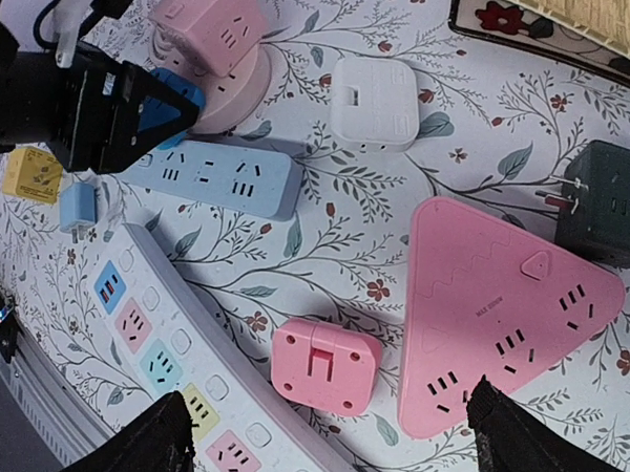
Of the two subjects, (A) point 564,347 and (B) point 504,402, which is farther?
(A) point 564,347

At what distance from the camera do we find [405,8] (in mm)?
244

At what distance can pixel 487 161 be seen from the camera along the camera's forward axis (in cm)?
21.0

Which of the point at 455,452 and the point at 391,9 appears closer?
the point at 455,452

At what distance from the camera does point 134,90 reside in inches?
6.78

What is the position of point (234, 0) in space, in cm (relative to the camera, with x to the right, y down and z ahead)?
(-5.6, -16.1, 20.6)

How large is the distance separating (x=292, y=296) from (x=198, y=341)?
72 millimetres

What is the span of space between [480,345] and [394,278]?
72 millimetres

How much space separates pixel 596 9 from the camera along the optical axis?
0.173 metres

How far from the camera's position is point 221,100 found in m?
0.249

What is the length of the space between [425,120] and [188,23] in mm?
173

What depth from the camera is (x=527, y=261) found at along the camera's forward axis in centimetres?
15.7

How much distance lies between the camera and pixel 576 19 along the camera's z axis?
0.169m

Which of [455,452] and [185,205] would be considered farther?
[185,205]

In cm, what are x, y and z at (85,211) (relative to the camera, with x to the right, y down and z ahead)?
(-23.2, -2.4, 31.1)

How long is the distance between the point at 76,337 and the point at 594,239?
1.459 feet

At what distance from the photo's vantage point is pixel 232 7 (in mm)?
209
